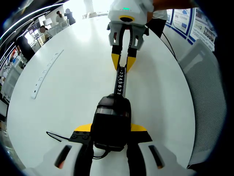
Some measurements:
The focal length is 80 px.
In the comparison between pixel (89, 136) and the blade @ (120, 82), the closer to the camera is pixel (89, 136).
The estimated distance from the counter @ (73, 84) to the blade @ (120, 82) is 5.2 in.
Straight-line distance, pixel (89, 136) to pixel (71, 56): 12.3 in.
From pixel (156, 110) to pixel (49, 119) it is 11.0 in.
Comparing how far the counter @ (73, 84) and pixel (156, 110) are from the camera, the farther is the counter @ (73, 84).
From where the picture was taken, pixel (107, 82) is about 7.8 in away.
